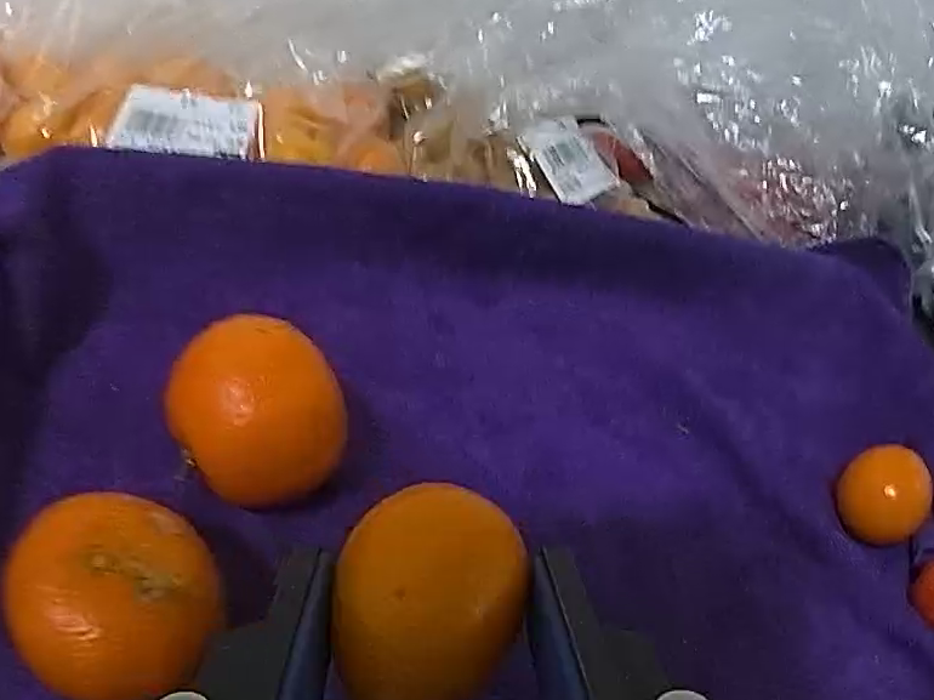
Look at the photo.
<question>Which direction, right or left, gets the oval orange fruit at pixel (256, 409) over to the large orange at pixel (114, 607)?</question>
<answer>Left</answer>
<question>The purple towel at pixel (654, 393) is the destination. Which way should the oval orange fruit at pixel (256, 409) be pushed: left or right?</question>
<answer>Right</answer>
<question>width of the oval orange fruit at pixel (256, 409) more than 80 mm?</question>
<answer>Nope</answer>
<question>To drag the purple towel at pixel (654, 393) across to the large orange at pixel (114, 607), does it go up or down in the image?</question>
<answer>Down</answer>
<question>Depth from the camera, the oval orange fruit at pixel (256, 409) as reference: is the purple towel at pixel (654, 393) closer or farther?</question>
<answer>Farther</answer>
